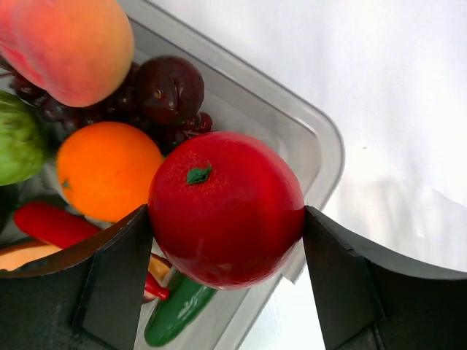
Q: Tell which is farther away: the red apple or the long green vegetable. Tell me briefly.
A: The long green vegetable, it's more distant.
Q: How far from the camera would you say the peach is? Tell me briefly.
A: About 154mm from the camera.
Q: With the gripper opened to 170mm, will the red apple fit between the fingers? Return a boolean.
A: true
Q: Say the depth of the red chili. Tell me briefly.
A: That's 248mm.
